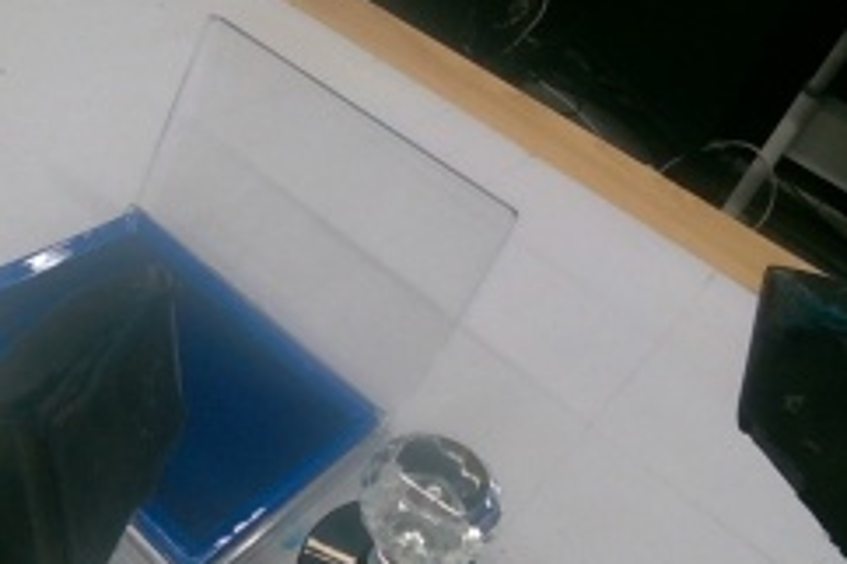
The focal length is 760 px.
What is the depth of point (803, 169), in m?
1.661
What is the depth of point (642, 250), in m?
0.400
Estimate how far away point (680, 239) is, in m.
0.451
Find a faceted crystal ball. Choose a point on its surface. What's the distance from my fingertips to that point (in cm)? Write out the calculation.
Where the fingertips would meet: at (461, 331), depth ≈ 11.2 cm
Faceted crystal ball: at (432, 488), depth ≈ 17.5 cm
Ahead = object depth - fingertip depth = 17.5 - 11.2 = 6.3 cm
Right of the fingertips ≈ -0.2 cm
Down from the fingertips ≈ 4.0 cm
Total distance = √(ahead² + right² + down²) = √(6.3² + (-0.2)² + 4.0²) = 7.5 cm
